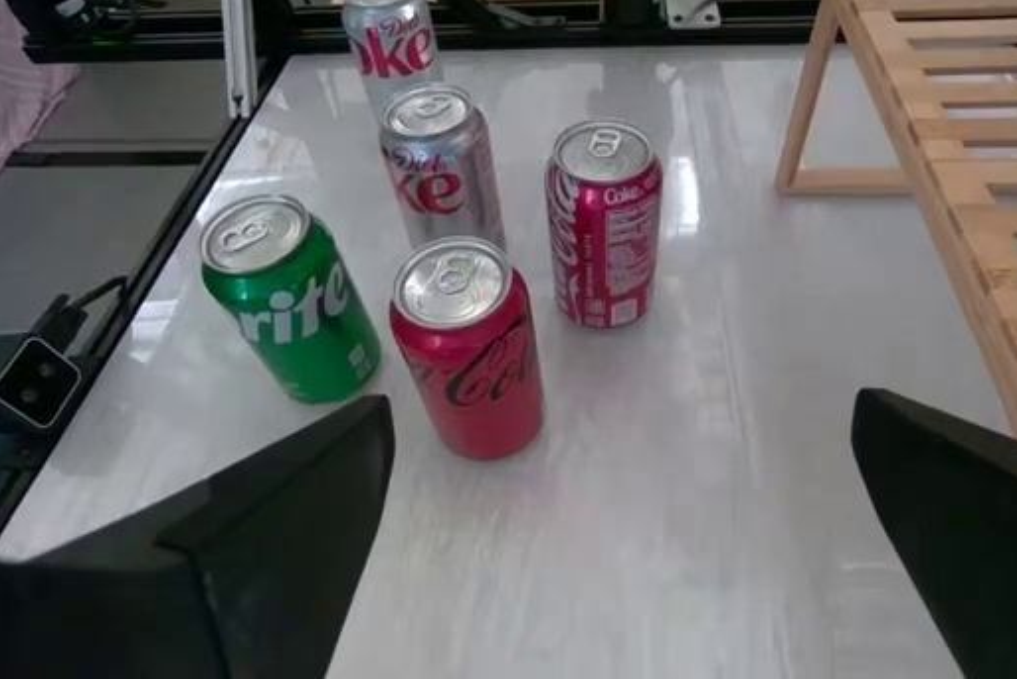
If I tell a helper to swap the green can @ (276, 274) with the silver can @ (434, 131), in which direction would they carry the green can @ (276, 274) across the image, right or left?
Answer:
right
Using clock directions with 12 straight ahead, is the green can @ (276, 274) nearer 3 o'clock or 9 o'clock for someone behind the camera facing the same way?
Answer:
9 o'clock
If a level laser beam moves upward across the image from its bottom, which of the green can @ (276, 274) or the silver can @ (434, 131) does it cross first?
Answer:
the green can
